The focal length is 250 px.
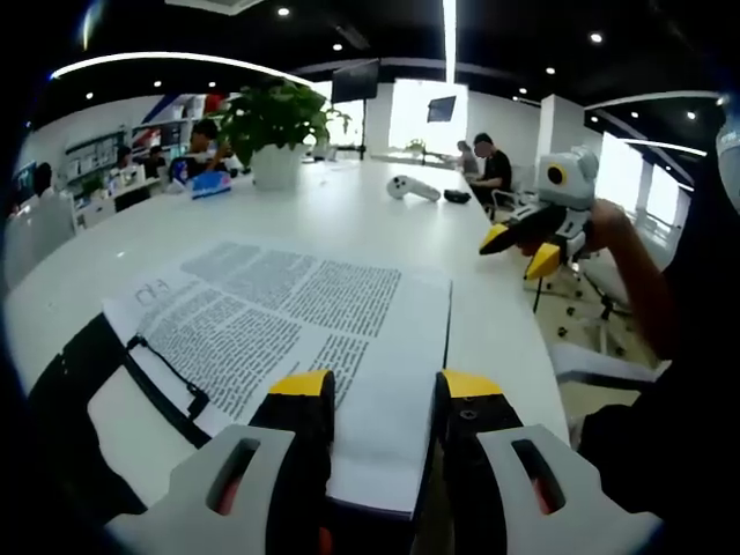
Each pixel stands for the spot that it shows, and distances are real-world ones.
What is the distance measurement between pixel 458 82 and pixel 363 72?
3.97m

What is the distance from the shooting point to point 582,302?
1.57 meters

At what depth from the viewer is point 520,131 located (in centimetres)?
411.9

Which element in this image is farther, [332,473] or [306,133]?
[306,133]

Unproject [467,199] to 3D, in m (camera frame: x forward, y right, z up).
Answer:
(0.597, 0.228, 0.190)

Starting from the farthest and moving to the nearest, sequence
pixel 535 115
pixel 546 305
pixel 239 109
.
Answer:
pixel 535 115
pixel 546 305
pixel 239 109

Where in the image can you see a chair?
(590,364)

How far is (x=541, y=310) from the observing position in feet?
4.87

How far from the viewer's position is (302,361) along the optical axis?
0.423 feet

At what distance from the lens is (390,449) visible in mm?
87

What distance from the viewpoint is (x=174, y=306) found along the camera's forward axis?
14.6cm

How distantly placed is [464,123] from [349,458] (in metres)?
5.60

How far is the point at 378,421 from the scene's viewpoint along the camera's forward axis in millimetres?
100

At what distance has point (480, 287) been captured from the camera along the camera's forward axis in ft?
0.79

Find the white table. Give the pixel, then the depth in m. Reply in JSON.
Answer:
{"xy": [347, 214], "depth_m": 0.433}

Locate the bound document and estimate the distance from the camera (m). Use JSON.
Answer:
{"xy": [303, 310], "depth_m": 0.170}

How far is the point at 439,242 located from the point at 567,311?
5.828 ft

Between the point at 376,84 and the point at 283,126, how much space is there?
4.820 feet

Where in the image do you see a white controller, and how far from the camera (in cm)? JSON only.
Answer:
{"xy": [414, 184], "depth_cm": 56.1}

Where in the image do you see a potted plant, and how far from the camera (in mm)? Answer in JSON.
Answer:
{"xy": [275, 125], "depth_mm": 483}

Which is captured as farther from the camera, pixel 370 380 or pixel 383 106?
pixel 383 106

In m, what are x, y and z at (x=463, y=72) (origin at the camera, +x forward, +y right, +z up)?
(3.644, 1.722, 4.175)
